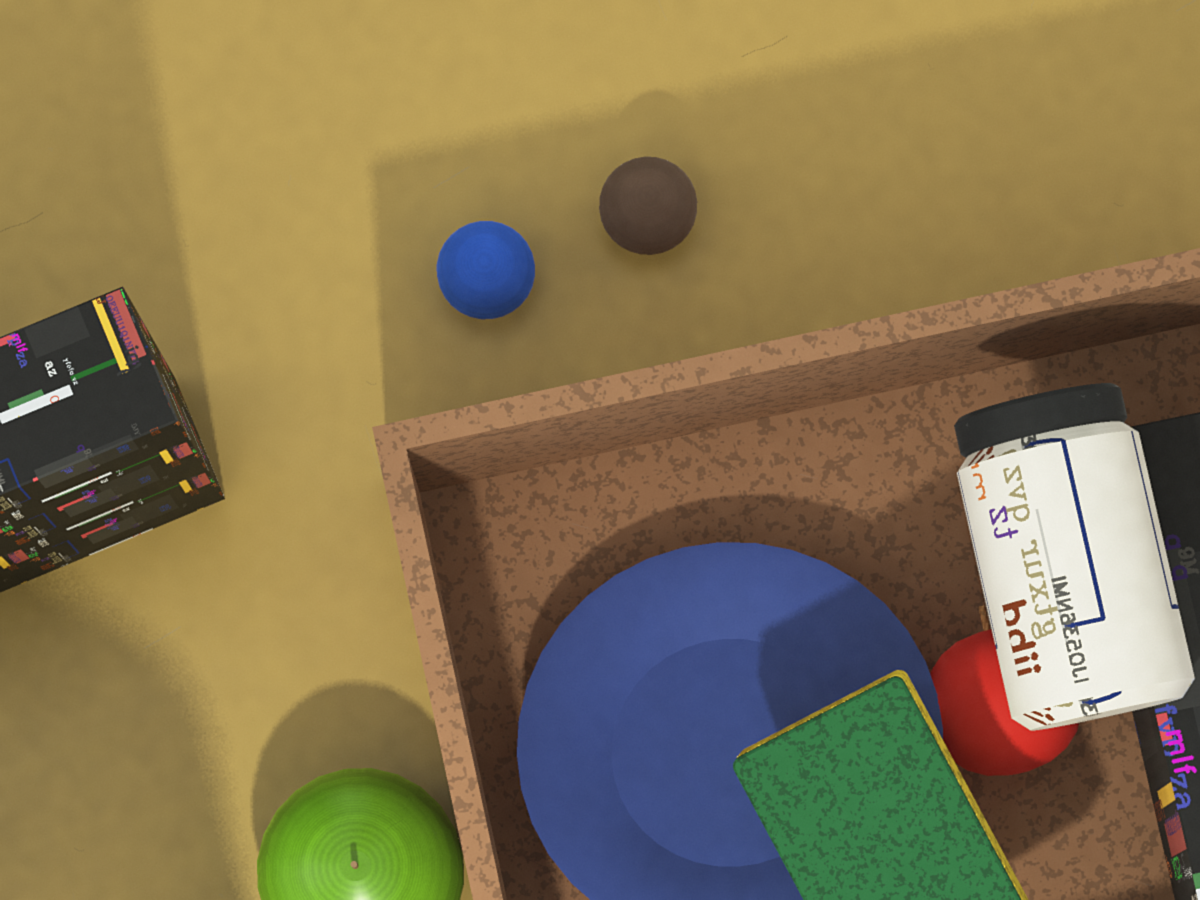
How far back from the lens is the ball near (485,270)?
6.1 ft.
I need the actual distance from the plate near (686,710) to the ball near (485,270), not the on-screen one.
0.6 ft.
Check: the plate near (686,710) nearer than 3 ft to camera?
No.
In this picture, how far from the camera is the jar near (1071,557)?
5.7 ft.
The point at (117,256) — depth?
6.2 ft.
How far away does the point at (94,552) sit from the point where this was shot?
6.1 ft.
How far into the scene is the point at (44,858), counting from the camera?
6.1 ft.
